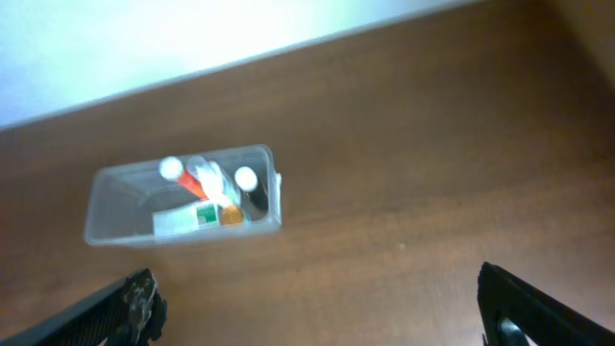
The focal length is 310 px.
The distance from the camera to the point at (82, 246) is 61 centimetres.
From the camera's viewpoint, the closer of the point at (131, 97) and the tub located at (115, 208) is the tub located at (115, 208).
The point at (288, 226) sits 56 centimetres from the camera.
Taking the point at (108, 283) as the reference, the point at (293, 32) is farther away by 12 centimetres.
The distance from the camera to the point at (488, 307) is 9 centimetres.
Relative to the camera, the point at (425, 192) sits at a depth of 54 centimetres.
